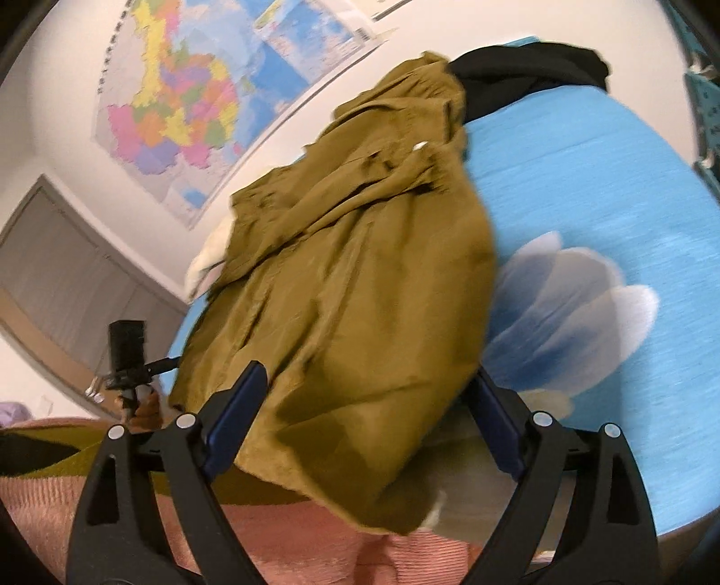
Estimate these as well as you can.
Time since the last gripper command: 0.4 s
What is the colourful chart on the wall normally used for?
It is a map, normally used for seeing where places and regions are.
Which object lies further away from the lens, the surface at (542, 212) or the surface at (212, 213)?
Probably the surface at (212, 213).
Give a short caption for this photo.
Gripper over an olive-brown garment on a bed
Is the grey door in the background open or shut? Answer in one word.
Shut
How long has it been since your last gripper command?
It has been 0.4 s since my last gripper command.
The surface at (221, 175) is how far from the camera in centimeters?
66.6 cm from the camera.
